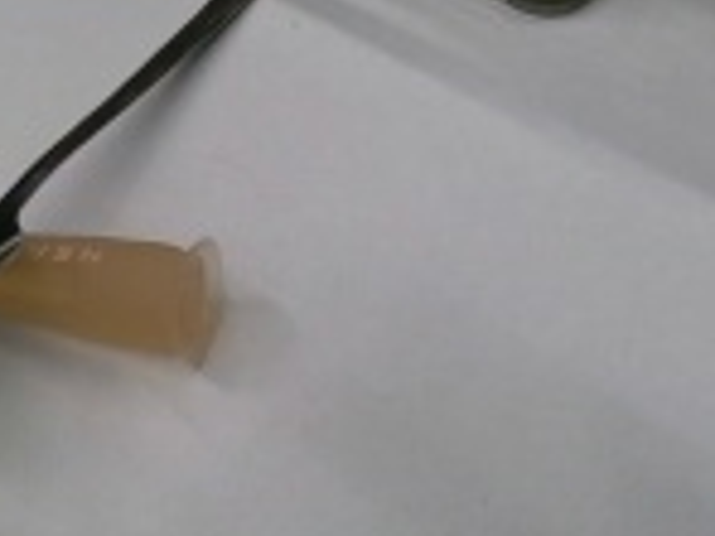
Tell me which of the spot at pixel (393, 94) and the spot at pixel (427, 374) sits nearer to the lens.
the spot at pixel (427, 374)
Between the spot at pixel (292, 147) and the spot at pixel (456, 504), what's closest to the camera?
the spot at pixel (456, 504)
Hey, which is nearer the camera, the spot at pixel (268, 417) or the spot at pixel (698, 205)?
the spot at pixel (268, 417)
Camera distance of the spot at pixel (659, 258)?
~19.0 cm
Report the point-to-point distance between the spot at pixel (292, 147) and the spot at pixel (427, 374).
~6.3 cm
